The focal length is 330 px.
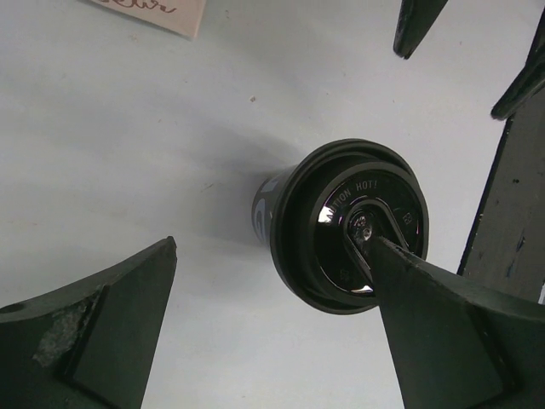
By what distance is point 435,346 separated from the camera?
90 mm

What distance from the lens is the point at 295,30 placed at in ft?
0.82

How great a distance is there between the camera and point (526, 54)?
33.2cm

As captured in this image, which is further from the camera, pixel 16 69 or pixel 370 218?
pixel 16 69

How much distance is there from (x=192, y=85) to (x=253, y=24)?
0.06 meters

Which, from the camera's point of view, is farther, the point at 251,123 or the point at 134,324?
the point at 251,123

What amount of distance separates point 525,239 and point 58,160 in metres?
0.43

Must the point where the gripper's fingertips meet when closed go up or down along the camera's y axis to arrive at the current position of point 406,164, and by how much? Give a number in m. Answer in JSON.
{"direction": "up", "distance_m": 0.040}

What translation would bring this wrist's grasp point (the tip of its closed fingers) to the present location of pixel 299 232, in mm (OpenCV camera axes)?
(13, -6, 3)

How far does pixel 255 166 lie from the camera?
0.812 ft

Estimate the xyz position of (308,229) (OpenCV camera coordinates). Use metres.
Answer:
(0.015, 0.010, 0.148)

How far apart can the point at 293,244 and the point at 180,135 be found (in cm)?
12.2

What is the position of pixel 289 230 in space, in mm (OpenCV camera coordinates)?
(6, 11, 158)

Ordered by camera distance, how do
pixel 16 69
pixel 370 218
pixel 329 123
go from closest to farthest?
pixel 370 218 < pixel 16 69 < pixel 329 123

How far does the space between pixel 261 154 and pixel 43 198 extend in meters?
0.14

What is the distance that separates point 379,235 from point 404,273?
0.06 metres

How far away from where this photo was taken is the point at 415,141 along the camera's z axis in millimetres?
295

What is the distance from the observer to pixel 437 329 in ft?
0.29

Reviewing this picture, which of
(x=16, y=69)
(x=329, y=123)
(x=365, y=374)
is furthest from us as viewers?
(x=365, y=374)

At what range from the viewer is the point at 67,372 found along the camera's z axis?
0.07m

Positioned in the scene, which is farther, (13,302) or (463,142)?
(463,142)

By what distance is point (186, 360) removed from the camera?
0.24 m

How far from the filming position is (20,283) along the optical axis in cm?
20.3

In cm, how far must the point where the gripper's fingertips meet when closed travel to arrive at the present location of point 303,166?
4.1

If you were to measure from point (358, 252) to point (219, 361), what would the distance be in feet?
0.51

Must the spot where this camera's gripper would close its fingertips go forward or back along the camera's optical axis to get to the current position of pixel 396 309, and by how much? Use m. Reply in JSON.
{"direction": "back", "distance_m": 0.032}

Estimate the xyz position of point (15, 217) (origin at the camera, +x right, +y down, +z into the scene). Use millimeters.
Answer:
(-158, 6, 200)
